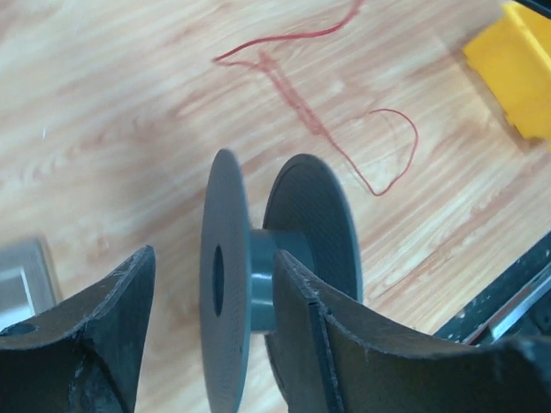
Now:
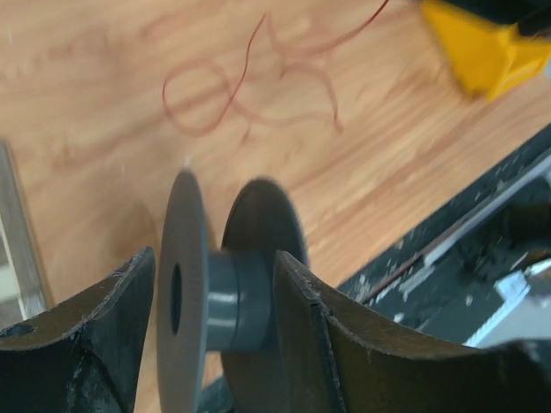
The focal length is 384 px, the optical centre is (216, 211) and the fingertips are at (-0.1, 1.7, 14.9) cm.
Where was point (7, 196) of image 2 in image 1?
[43, 298]
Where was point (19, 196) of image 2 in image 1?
[54, 296]
